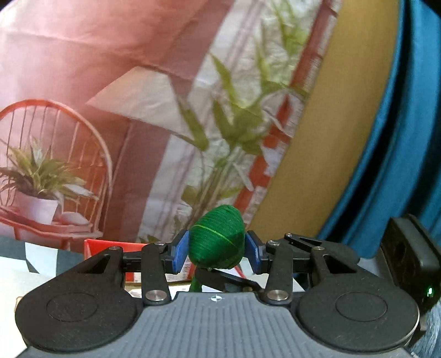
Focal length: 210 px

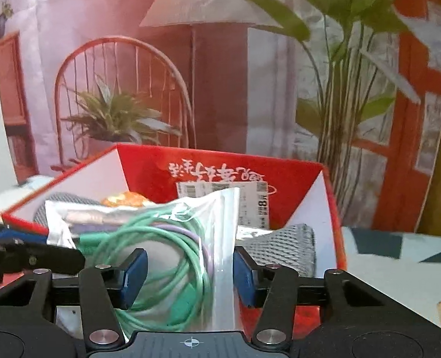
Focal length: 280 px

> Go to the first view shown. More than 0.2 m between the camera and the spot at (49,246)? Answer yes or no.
yes
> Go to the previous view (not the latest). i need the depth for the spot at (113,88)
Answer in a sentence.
The distance between the lens and the spot at (113,88) is 0.375 m.
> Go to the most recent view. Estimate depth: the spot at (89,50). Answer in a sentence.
The spot at (89,50) has a depth from the camera of 0.564 m.
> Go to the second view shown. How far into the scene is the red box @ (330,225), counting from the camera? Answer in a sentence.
Seen from the camera, the red box @ (330,225) lies at a depth of 0.230 m.
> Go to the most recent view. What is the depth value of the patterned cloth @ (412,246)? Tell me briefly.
The patterned cloth @ (412,246) sits 0.387 m from the camera.
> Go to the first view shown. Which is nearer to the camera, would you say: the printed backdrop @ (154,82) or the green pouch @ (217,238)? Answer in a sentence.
Checking the printed backdrop @ (154,82) against the green pouch @ (217,238), the one with less depth is the green pouch.
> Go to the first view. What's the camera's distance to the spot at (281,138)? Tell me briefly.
The scene depth at the spot at (281,138) is 0.632 m.
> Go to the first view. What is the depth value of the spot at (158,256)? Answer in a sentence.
The distance from the camera to the spot at (158,256) is 0.089 m.
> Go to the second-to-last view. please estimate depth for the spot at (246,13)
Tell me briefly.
The spot at (246,13) is at a depth of 0.399 m.
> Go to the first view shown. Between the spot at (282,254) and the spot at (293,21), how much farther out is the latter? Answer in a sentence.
The depth gap between the spot at (282,254) and the farther spot at (293,21) is 0.362 m.
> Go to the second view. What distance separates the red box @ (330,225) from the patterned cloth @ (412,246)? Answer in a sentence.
In the real scene, the red box @ (330,225) and the patterned cloth @ (412,246) are separated by 0.285 m, point to point.
